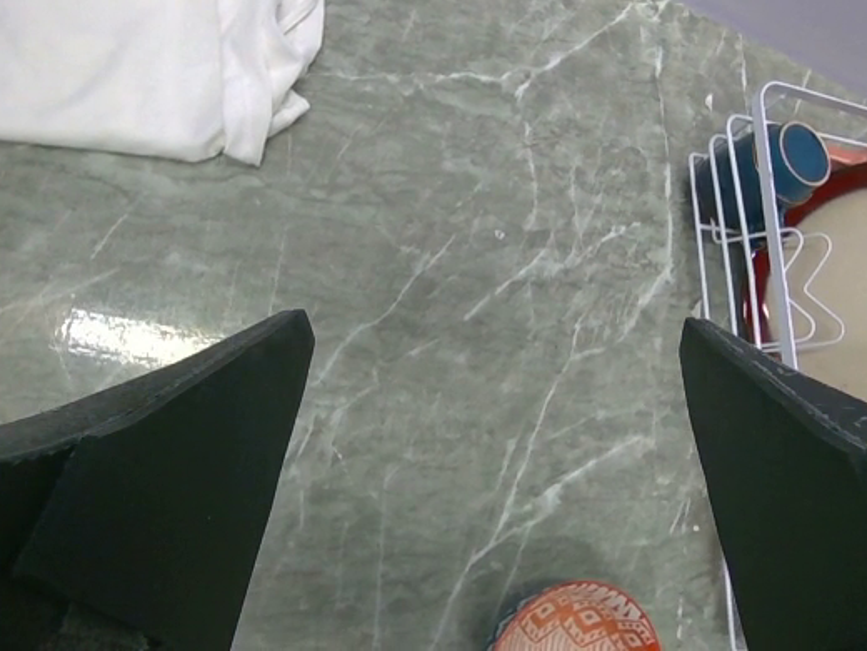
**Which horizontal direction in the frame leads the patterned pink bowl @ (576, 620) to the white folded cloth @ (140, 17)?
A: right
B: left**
B

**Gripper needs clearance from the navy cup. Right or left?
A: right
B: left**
B

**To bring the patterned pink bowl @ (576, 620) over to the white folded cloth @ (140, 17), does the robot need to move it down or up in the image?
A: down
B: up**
B

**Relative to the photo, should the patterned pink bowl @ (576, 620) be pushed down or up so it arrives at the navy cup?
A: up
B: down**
A

